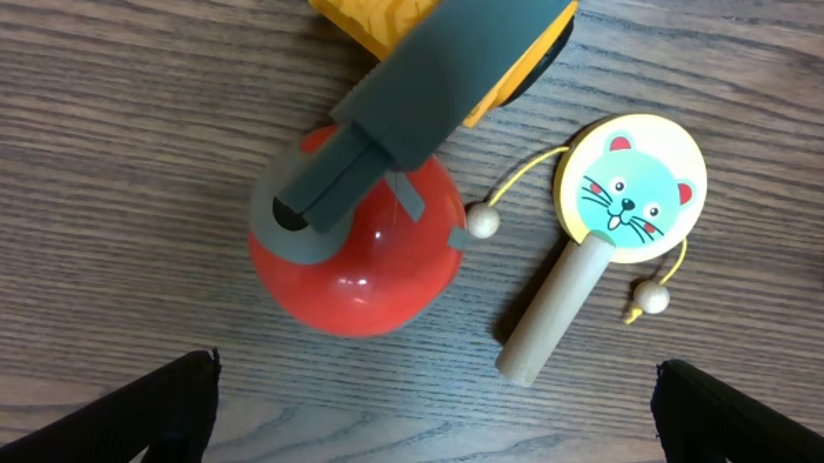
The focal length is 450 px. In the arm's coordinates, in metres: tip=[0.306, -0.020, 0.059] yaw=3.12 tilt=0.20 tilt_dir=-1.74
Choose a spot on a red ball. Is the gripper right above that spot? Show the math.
Red ball: at (356, 295)
Going straight down, the gripper lands at: (432, 261)
Offset right in the picture ≈ -0.018 m
Offset up in the picture ≈ 0.013 m (measured in the arm's xy plane; from this camera angle, the point appears below the landing spot)
Picture right, in the arm's axes = (cos(yaw), sin(yaw)) = (cos(3.12), sin(3.12)) = (-1.000, 0.022)
Picture up, in the arm's axes = (-sin(yaw), cos(yaw)) = (-0.022, -1.000)
Move = offset right · picture right + offset up · picture up = -0.018 · (-1.000, 0.022) + 0.013 · (-0.022, -1.000) = (0.018, -0.013) m
New position = tip + move = (0.306, -0.020) + (0.018, -0.013) = (0.324, -0.033) m
Distance to move = √(0.018² + (-0.013)²) = 0.022 m
Lined up (within 0.02 m)? 0.022 ≥ 0.02, so no
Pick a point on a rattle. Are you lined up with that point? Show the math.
Rattle: at (631, 172)
Going straight down, the gripper lands at: (432, 261)
Offset right in the picture ≈ 0.064 m
Offset up in the picture ≈ 0.033 m
Picture right, in the arm's axes = (cos(yaw), sin(yaw)) = (cos(3.12), sin(3.12)) = (-1.000, 0.022)
Picture up, in the arm's axes = (-sin(yaw), cos(yaw)) = (-0.022, -1.000)
Move = offset right · picture right + offset up · picture up = 0.064 · (-1.000, 0.022) + 0.033 · (-0.022, -1.000) = (-0.065, -0.032) m
New position = tip + move = (0.306, -0.020) + (-0.065, -0.032) = (0.241, -0.052) m
Distance to move = √((-0.065)² + (-0.032)²) = 0.072 m
Lined up (within 0.02 m)? 0.072 ≥ 0.02, so no
